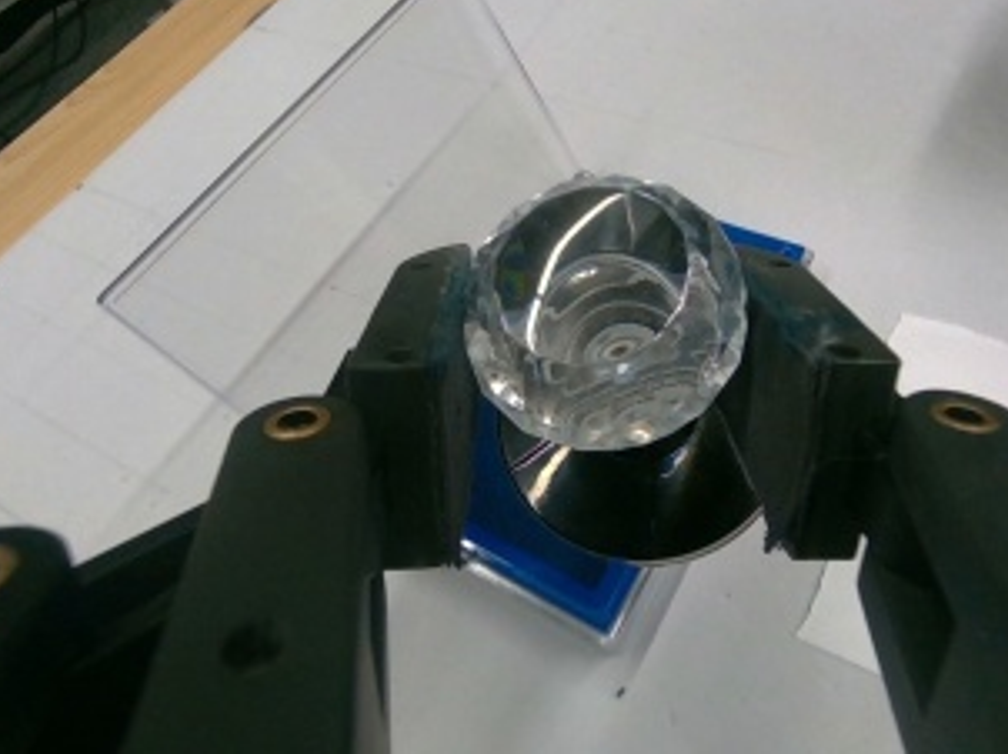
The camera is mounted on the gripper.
the faceted crystal knob observed depth (inches) ... 4
